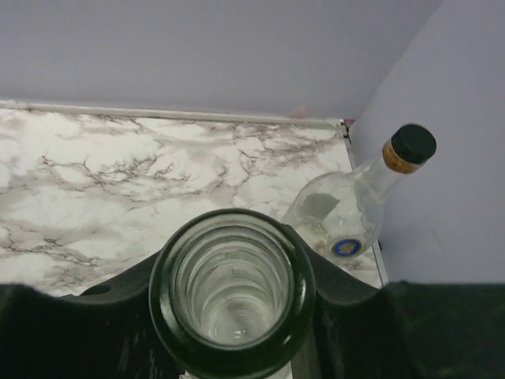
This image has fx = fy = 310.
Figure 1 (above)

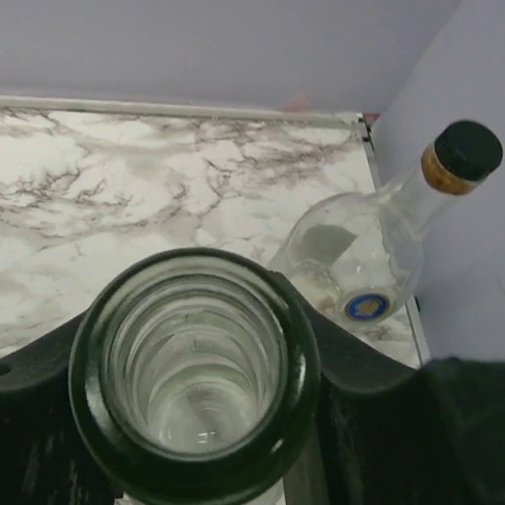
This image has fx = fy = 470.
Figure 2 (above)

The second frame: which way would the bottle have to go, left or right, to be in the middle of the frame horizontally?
Left
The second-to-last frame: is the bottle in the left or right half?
Right
